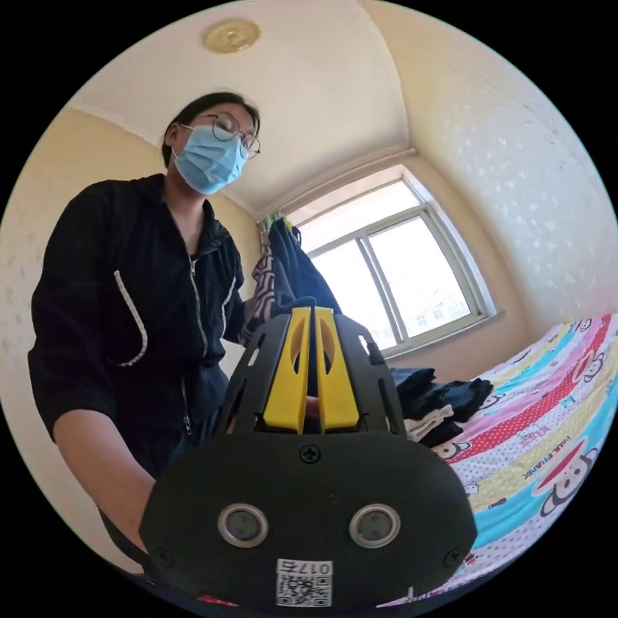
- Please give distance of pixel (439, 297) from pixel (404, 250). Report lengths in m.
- 0.60 meters
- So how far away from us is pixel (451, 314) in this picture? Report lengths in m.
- 1.40 meters
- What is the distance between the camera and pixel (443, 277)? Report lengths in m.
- 1.46 meters
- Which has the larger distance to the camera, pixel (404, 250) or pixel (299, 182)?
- pixel (299, 182)
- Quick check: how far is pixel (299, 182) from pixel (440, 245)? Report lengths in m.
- 1.84 meters
